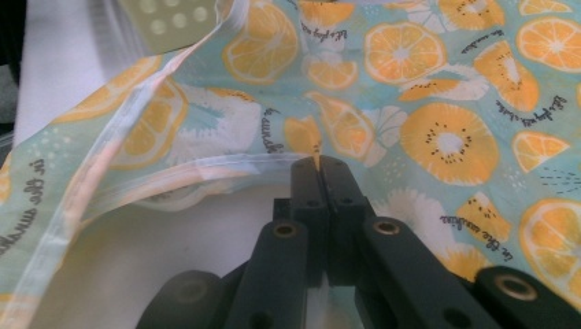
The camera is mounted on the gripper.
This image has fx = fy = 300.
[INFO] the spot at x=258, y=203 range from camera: 14 cm
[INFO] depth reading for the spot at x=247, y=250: 13 cm
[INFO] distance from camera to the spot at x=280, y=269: 6 cm
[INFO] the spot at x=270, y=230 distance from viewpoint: 7 cm
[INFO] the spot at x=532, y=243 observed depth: 10 cm
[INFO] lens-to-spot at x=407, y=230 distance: 7 cm
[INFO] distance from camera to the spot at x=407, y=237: 7 cm
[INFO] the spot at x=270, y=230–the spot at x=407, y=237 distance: 3 cm
